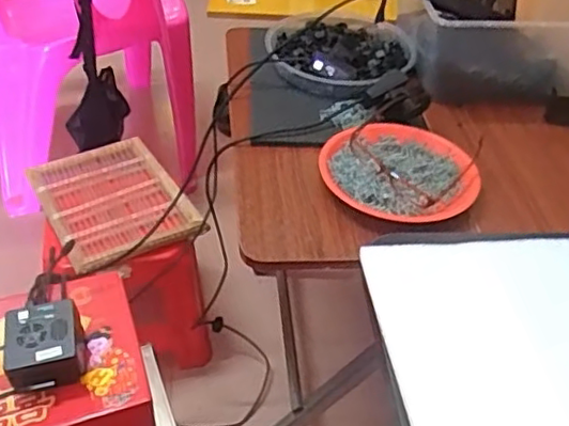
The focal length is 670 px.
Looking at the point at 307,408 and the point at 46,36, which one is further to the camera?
the point at 46,36

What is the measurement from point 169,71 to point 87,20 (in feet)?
0.854

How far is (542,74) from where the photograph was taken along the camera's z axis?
40.33 inches

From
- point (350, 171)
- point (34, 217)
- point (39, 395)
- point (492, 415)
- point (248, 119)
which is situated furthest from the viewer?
point (34, 217)

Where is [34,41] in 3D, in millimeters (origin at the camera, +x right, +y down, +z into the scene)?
(-541, -373, 1411)

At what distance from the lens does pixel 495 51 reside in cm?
98.5

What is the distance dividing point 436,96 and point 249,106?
28.6cm

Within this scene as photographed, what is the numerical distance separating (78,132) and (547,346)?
1.223 meters

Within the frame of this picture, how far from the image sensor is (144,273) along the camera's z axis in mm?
1100

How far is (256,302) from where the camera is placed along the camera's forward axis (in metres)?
1.451

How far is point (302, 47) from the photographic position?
1105 millimetres

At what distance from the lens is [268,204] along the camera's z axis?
823 millimetres

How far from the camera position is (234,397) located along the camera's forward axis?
121.2 centimetres

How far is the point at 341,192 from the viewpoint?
81.6cm

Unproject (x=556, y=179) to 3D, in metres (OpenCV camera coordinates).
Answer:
(0.387, -0.048, 0.968)

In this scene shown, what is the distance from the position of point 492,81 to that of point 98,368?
2.317 ft

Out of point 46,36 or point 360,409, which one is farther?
point 46,36

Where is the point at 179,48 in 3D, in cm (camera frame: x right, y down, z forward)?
(-23.9, -37.3, 149.0)

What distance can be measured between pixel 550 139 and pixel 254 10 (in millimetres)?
682

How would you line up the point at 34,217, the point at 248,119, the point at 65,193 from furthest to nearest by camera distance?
the point at 34,217 → the point at 65,193 → the point at 248,119

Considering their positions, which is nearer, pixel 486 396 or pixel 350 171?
pixel 486 396

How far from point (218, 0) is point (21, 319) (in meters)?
0.923

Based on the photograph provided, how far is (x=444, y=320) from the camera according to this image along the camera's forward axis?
415mm
